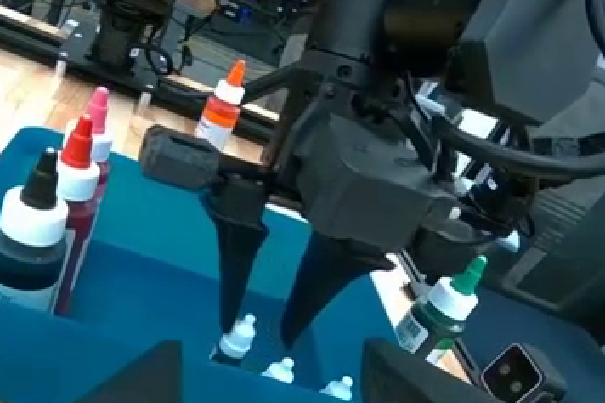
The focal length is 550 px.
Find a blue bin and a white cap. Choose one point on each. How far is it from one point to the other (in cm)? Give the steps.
Blue bin: at (21, 357), depth ≈ 24.6 cm
White cap: at (31, 225), depth ≈ 23.2 cm
Difference in the image plane ≈ 5.9 cm
Depth difference = 24.6 - 23.2 = 1.4 cm
Distance = √(difference in the image plane² + depth difference²) = √(5.9² + 1.4²) = 6.1 cm
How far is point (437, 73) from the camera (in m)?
0.222
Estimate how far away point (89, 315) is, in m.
0.344
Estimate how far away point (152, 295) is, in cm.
38.8
